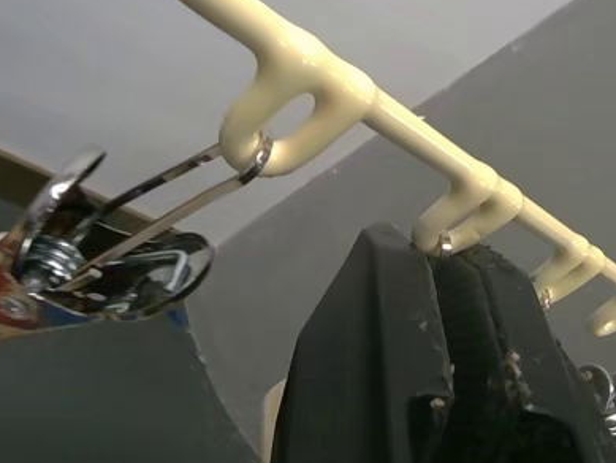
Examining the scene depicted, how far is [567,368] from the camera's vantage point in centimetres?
6.9

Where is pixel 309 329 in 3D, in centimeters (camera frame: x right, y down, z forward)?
(0.0, 1.2, 8.0)

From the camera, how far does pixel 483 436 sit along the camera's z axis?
0.065 meters

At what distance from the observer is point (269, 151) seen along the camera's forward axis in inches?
3.57

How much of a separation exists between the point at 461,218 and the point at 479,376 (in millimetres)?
30

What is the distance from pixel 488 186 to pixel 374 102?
2.1 cm

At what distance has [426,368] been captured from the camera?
6.4 cm

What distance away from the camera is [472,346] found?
2.81 inches

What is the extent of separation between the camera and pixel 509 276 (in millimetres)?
81

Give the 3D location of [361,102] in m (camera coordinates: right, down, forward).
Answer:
(0.007, -0.017, 0.082)

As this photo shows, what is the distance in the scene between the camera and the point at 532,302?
7.7 cm

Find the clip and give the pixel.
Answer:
(97, 251)

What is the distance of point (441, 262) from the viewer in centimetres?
8.7
